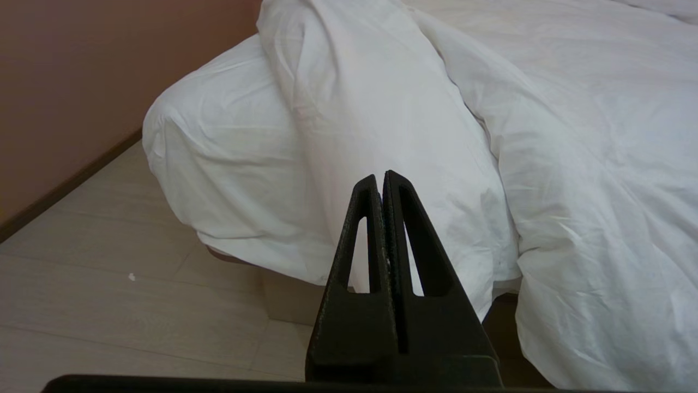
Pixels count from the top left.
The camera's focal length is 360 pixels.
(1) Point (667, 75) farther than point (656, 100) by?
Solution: 0.100 metres
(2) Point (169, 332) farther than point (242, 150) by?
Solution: 0.312 metres
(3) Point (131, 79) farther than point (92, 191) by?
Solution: 0.250 metres
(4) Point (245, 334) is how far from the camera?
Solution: 0.831 metres
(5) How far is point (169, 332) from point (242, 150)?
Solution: 0.567 metres
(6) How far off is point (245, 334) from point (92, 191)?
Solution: 0.851 metres
